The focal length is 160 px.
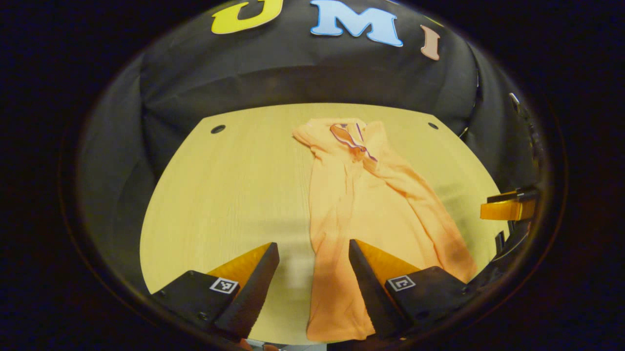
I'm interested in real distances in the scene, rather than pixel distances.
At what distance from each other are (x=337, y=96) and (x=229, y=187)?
1.848 ft

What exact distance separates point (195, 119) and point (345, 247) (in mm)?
838

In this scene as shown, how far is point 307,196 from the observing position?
29.5 cm

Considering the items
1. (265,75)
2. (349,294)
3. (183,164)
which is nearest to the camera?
(349,294)

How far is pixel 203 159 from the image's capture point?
0.372 metres

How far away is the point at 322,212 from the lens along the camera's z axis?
26.9cm

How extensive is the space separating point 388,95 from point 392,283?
760 mm

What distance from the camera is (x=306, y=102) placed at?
57.7 centimetres

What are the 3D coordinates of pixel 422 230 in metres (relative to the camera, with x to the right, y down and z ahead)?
(0.214, 0.115, 0.233)

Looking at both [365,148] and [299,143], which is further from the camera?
[299,143]

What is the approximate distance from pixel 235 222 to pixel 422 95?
94.4 cm

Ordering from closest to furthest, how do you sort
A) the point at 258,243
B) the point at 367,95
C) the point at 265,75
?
1. the point at 258,243
2. the point at 265,75
3. the point at 367,95

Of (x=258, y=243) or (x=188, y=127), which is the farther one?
(x=188, y=127)

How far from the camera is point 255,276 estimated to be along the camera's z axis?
7.9 cm

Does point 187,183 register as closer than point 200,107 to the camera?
Yes

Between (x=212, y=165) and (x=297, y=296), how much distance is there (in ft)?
1.276

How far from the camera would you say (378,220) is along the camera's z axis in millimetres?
255

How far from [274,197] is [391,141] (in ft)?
1.251

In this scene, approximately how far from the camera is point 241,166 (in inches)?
13.80

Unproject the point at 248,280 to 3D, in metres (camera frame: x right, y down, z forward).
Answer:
(-0.041, 0.073, 0.073)

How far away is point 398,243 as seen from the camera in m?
0.223

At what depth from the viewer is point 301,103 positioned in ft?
1.898

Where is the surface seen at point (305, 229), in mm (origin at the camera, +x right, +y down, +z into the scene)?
(-12, 98, 250)
